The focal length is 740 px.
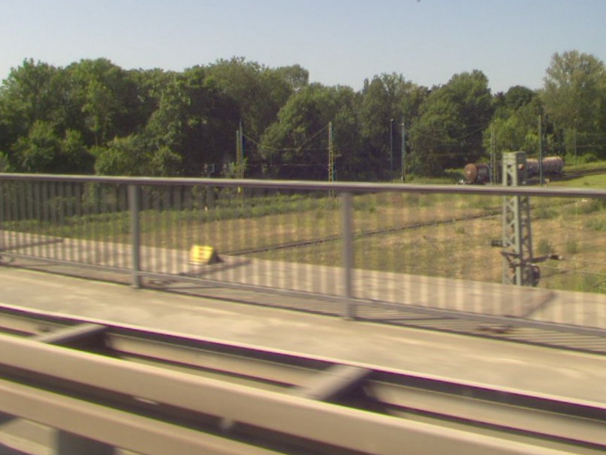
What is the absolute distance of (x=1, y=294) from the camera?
692 centimetres

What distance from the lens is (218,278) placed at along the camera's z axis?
24.2ft

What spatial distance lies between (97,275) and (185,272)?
3.14ft

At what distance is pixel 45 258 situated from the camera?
7.86 m

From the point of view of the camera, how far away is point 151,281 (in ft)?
23.9

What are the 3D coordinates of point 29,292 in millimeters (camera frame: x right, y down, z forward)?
(-2496, 555, 6980)

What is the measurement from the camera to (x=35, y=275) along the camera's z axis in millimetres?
7838

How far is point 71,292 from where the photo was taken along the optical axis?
22.9 ft

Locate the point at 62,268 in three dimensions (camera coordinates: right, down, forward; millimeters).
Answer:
(-2596, 405, 8199)

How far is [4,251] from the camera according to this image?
9415 mm

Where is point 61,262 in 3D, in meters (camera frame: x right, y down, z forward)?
(-2.43, 0.32, 7.67)

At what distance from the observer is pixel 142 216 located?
274 inches

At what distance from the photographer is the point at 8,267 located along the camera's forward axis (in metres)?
8.31

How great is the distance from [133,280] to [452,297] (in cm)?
3775

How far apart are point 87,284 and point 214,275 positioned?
1.22 m
